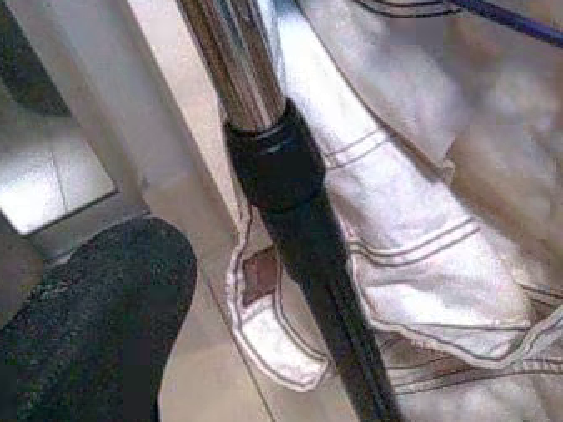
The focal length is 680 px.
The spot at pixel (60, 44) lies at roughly one hundred seven centimetres from the camera.
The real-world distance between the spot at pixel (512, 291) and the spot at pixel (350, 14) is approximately fourteen centimetres.
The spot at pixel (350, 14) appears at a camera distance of twenty-eight centimetres.
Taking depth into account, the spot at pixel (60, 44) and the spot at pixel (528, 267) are ninety-three centimetres apart.
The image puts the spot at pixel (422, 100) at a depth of twenty-eight centimetres.
